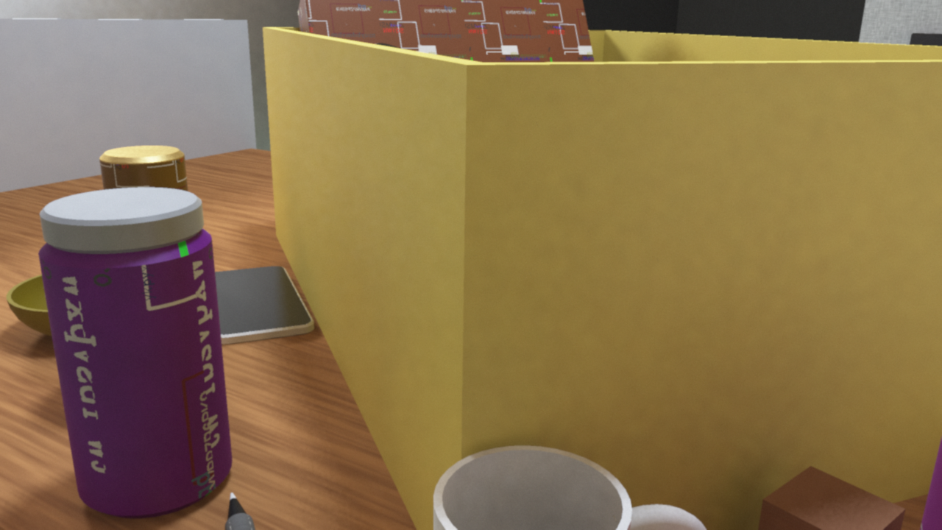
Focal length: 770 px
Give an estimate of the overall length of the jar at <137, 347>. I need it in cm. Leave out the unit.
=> 15.9
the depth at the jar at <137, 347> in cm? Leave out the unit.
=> 34.1
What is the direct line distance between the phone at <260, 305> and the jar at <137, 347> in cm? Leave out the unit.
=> 28.2
